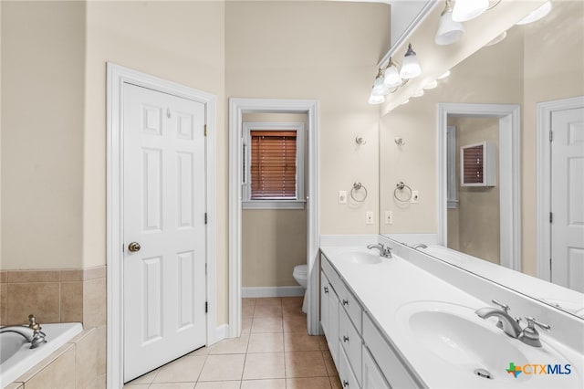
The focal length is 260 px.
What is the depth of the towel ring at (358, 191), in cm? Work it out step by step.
Edges: (358, 182), (358, 202)
Real size ~ 18.6 cm
Size in the image = 202 - 182 = 20 px
Distance from the camera = focal length * real size / size in the image = 260 * 18.6 / 20 = 241.8 cm
